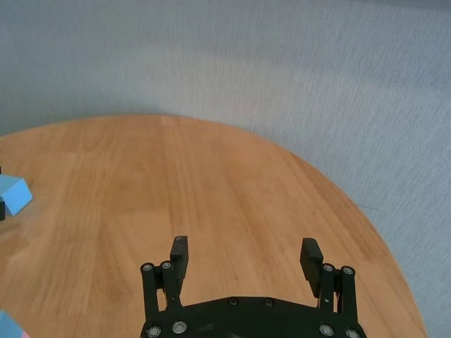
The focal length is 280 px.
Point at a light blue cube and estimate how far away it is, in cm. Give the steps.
Position in the image: (16, 195)
Edge pixels: (16, 177), (16, 214)
Size in the image = 214 - 177 = 37 px
True size: about 4.1 cm
Distance = focal length * true size / size in the image = 280 * 4.1 / 37 = 31.0 cm
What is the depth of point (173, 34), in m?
0.433
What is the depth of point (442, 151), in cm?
42.5
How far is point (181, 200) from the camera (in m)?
0.340
